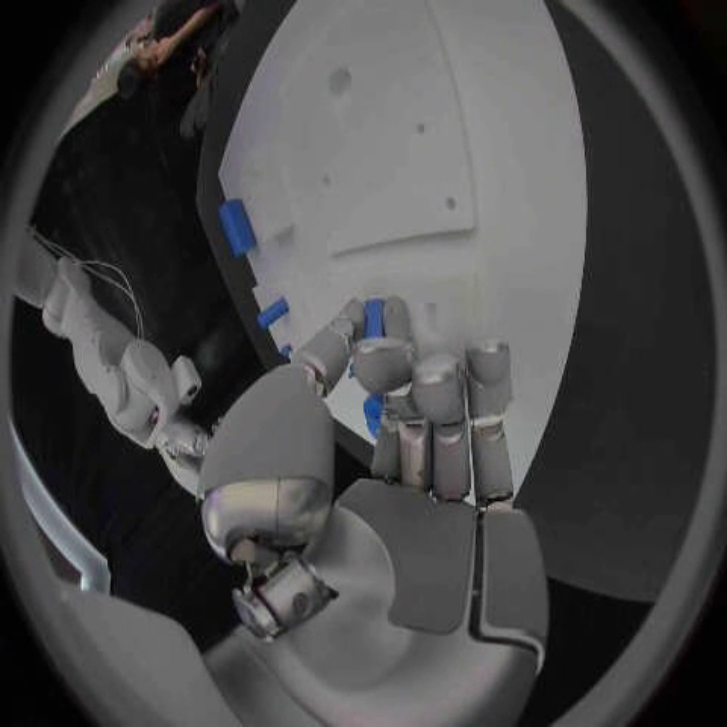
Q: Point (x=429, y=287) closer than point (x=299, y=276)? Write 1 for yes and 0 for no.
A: 1
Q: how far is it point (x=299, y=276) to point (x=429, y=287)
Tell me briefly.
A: It comes to 6 inches.
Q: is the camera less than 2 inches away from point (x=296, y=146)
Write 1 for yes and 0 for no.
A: 0
